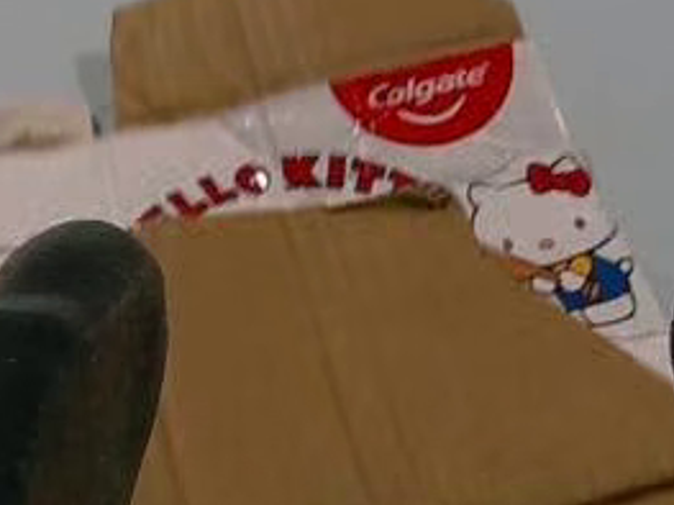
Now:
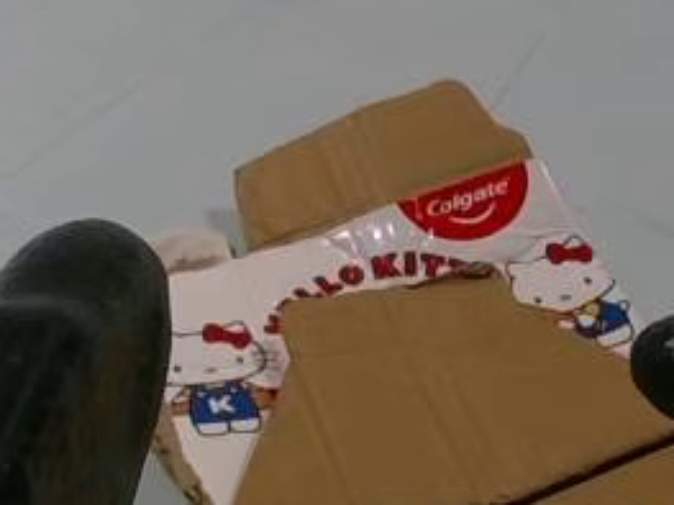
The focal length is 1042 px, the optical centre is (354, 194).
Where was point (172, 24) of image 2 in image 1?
out of view
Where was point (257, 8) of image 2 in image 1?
out of view
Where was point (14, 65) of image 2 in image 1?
out of view
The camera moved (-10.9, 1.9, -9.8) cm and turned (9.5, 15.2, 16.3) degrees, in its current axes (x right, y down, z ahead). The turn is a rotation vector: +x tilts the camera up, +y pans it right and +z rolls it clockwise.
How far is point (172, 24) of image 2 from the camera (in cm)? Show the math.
Match in image 1: out of view, so can't triangulate
Estimated depth ≈ 41.2 cm
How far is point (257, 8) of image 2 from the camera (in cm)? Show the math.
Match in image 1: out of view, so can't triangulate
Estimated depth ≈ 42.8 cm
